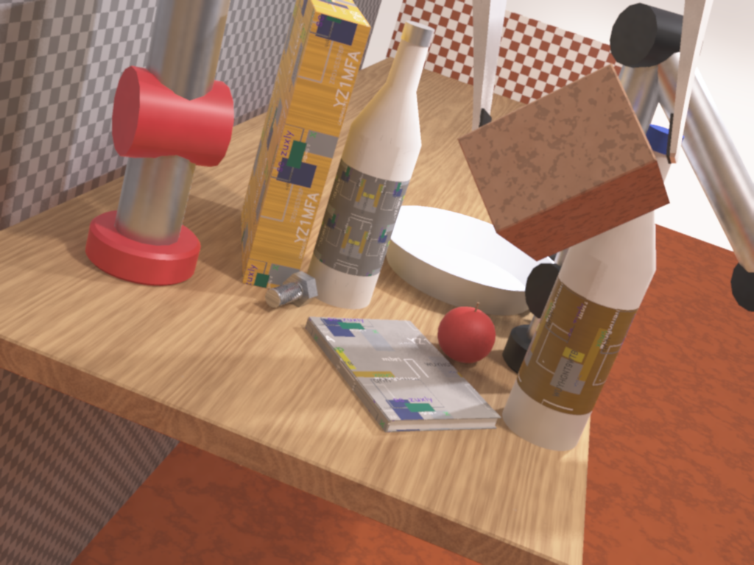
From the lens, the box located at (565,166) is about 40.5 cm away.
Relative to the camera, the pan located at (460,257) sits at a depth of 127.2 cm.
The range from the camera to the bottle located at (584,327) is 83.1 cm.
